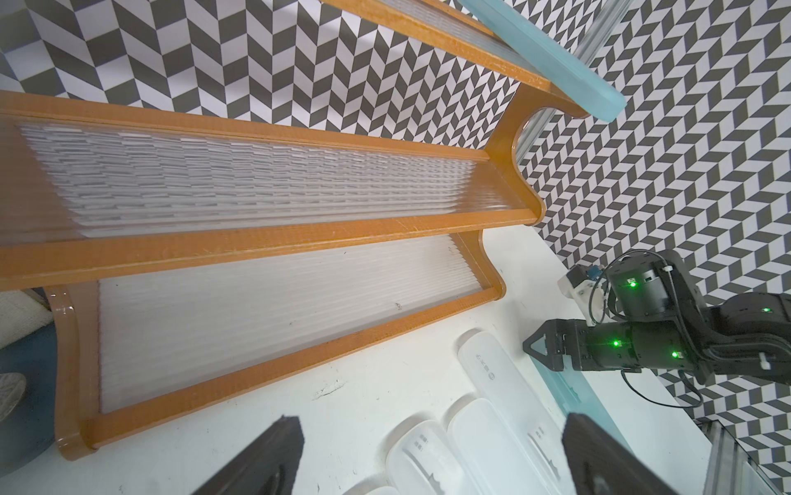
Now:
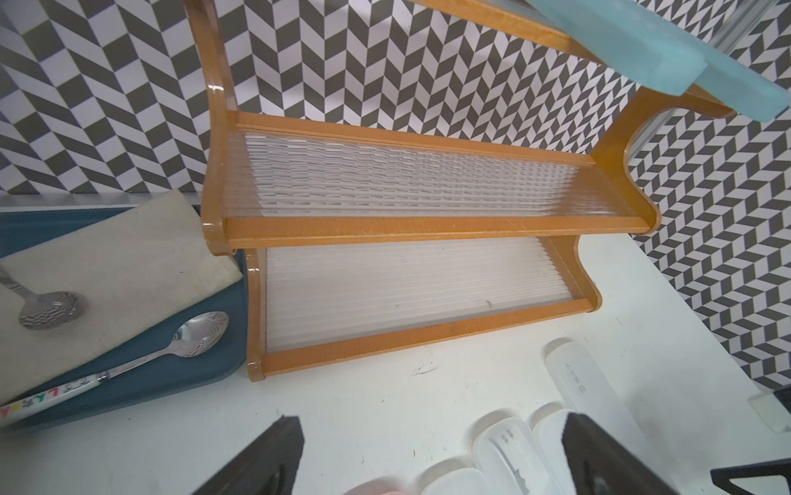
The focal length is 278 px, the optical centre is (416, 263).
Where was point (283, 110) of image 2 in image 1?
[104, 93]
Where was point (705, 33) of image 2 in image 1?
[572, 41]
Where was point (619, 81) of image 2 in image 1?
[507, 80]
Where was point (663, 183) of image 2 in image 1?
[552, 175]
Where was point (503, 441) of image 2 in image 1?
[416, 449]
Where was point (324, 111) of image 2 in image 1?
[170, 96]
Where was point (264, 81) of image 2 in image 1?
[63, 47]
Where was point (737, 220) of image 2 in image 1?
[607, 206]
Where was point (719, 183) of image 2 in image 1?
[593, 174]
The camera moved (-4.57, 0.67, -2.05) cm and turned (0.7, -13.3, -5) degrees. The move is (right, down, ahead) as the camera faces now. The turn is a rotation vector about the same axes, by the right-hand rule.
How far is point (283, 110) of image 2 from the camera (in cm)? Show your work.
Same point in image 1: (104, 93)
Lens distortion: small, but non-square pixels can throw off triangulation
Depth by eye ~ 35.5 cm
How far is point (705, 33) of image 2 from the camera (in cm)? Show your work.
Same point in image 1: (572, 41)
Lens distortion: small, but non-square pixels can throw off triangulation
Depth by eye ~ 50.1 cm
